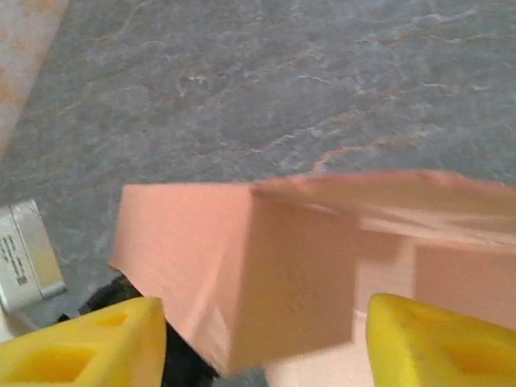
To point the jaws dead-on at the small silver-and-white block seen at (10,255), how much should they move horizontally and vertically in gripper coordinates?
Left by 99 mm, then down by 37 mm
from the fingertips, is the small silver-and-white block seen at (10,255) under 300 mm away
Yes
